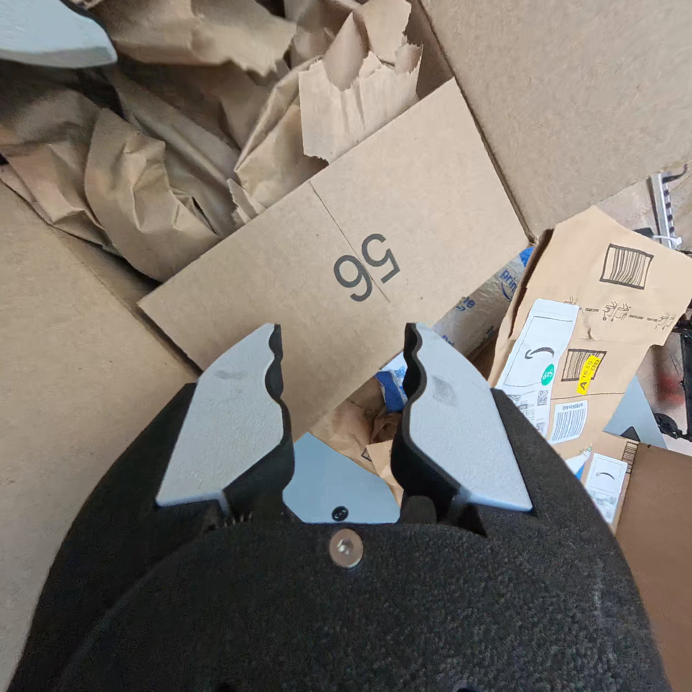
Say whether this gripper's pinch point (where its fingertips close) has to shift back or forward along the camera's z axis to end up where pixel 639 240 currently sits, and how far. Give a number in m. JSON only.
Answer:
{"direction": "forward", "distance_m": 0.161}

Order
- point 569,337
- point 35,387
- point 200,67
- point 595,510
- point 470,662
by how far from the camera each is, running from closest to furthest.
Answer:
point 470,662, point 595,510, point 35,387, point 200,67, point 569,337

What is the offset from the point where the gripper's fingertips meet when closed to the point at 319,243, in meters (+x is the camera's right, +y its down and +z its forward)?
(-0.013, -0.043, 0.005)

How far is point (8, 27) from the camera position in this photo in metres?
0.076

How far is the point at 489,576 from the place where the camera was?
0.047 metres

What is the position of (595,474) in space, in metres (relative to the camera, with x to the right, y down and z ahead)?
(0.603, 0.310, 0.702)

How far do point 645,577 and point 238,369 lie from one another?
94.4cm

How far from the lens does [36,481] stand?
0.097 metres

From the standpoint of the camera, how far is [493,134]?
0.164m

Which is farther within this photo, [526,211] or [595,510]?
[526,211]

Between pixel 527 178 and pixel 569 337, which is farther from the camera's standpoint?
pixel 569 337

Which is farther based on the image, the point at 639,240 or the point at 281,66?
the point at 639,240

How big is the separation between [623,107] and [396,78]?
0.110 m

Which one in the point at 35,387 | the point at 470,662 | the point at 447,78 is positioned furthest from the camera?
the point at 447,78

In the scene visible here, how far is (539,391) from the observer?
0.311 metres

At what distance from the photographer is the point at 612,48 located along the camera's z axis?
133 millimetres

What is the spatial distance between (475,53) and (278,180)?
0.398 feet

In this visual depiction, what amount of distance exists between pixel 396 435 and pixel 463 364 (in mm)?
37

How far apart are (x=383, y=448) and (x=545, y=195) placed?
285mm

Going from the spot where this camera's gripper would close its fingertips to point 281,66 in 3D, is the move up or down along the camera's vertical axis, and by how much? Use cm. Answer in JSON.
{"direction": "up", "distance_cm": 13.5}

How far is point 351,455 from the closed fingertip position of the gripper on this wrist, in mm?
407

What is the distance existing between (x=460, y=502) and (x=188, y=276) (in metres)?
0.140

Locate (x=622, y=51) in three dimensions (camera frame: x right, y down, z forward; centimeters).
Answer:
(12.6, -13.4, 13.2)

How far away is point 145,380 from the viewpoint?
0.424 feet

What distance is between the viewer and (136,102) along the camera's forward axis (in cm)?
13.3

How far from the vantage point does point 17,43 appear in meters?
0.078

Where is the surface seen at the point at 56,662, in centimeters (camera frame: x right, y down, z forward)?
(-4.0, 4.4, 4.1)
